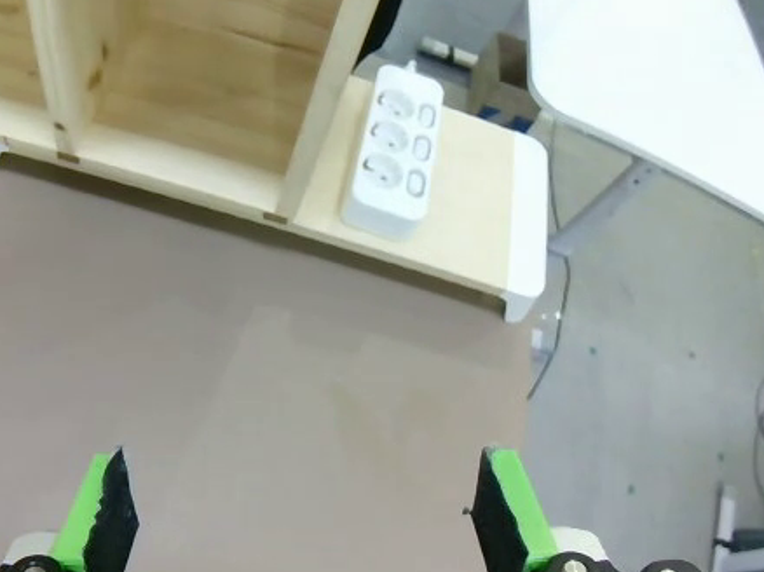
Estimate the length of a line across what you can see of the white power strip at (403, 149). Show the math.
True size ~ 7.0 cm
Edges: (362, 139), (435, 158)
Size in the image = sqrt((435 - 362)**2 + (158 - 139)**2) = 75 px
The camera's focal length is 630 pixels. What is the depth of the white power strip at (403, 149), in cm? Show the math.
Depth = focal length * true size / size in the image = 630 * 7.0 / 75 = 58.8 cm
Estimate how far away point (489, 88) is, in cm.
174.6
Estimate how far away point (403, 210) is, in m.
0.53
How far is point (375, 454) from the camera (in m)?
0.53
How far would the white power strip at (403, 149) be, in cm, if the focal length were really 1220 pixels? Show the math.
Depth = focal length * true size / size in the image = 1220 * 7.0 / 75 = 113.9 cm
